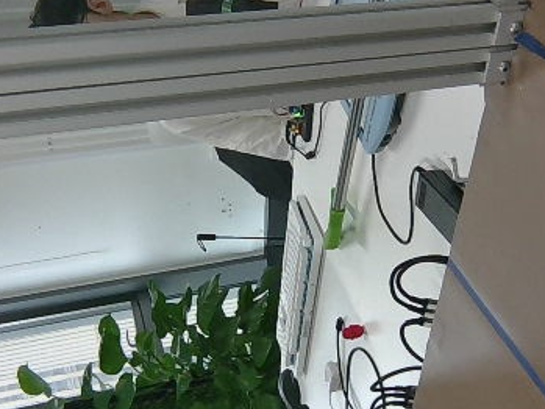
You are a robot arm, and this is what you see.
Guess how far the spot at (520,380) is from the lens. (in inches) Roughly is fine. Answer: Its depth is about 24 inches.
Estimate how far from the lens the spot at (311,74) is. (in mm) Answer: Close to 513 millimetres.
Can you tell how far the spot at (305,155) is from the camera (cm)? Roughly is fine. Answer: The depth is 132 centimetres.
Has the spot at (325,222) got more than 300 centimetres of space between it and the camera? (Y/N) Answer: N
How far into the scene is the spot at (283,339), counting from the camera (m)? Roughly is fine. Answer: 1.59 metres, roughly.
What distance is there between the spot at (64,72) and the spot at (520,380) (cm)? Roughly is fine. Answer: The distance is about 44 centimetres.
